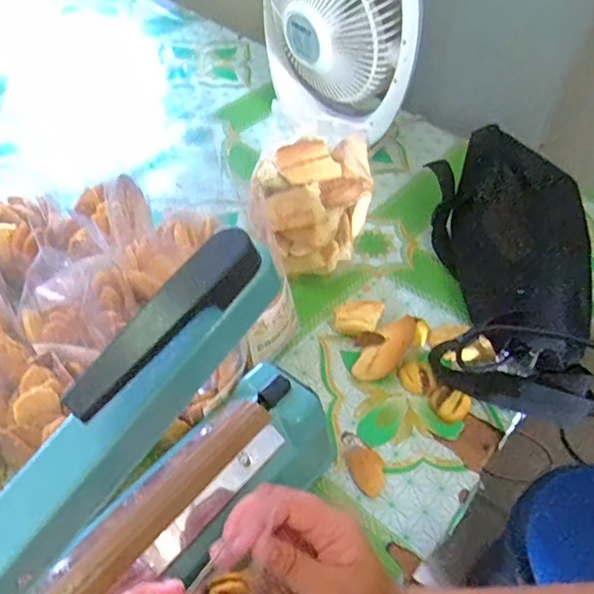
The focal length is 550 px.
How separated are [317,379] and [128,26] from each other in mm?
780

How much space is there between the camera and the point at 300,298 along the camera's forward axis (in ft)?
1.920

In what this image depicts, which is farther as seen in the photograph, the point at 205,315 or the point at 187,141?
the point at 187,141

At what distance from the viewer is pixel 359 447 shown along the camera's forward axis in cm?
46.1

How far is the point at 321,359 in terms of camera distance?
52.8cm

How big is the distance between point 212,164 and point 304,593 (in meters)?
0.545

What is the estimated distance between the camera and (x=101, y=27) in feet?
3.143

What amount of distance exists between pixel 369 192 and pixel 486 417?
0.770 ft

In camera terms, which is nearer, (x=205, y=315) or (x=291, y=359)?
(x=205, y=315)

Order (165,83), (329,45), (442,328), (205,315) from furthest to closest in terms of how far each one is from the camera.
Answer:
(165,83), (329,45), (442,328), (205,315)

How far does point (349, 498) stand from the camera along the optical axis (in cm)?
43.4

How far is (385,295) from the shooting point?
0.581 m

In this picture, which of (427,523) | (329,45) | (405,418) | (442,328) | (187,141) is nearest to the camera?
(427,523)

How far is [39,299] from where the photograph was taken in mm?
455

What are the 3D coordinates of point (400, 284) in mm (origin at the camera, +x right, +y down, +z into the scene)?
(112, -14, 593)

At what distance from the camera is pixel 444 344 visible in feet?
1.736

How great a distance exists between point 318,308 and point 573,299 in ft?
0.861

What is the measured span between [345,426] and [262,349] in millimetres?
99

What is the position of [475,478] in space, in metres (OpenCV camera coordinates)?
(0.146, 0.149, 0.448)

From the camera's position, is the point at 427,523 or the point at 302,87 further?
the point at 302,87

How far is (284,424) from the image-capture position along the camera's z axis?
393 mm

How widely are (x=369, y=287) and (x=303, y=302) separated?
74 mm

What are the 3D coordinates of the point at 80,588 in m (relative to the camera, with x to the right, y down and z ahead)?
(-0.129, 0.175, 0.327)
